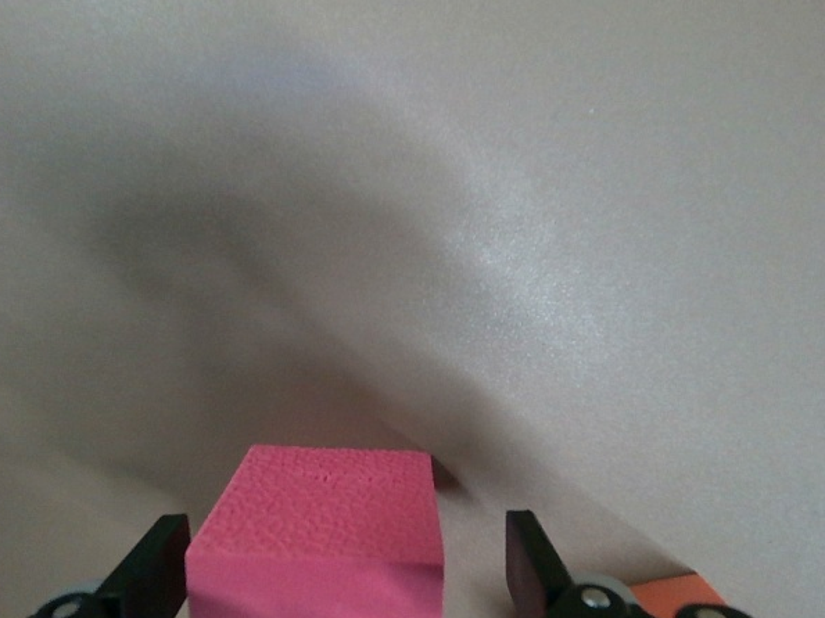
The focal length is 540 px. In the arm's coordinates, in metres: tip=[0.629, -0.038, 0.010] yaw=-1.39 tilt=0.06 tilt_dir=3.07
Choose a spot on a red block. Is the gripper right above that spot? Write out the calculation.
Red block: at (312, 556)
Spot straight below the gripper: (349, 518)
Offset right in the image ≈ -0.005 m
Offset up in the image ≈ 0.016 m (measured parallel to the ground, though from here the point appears below the landing spot)
Image right, in the arm's axes = (cos(yaw), sin(yaw)) = (cos(-1.39), sin(-1.39)) = (0.180, -0.984)
Image up, in the arm's axes = (-sin(yaw), cos(yaw)) = (0.984, 0.180)
Move = offset right × image right + offset up × image up = -0.005 × (0.180, -0.984) + 0.016 × (0.984, 0.180) = (0.015, 0.008) m
Goal = tip + move = (0.629, -0.038) + (0.015, 0.008) = (0.644, -0.030) m
Distance to move = √(0.015² + 0.008²) = 0.017 m
Lined up (within 0.02 m)? 0.017 < 0.02, so yes
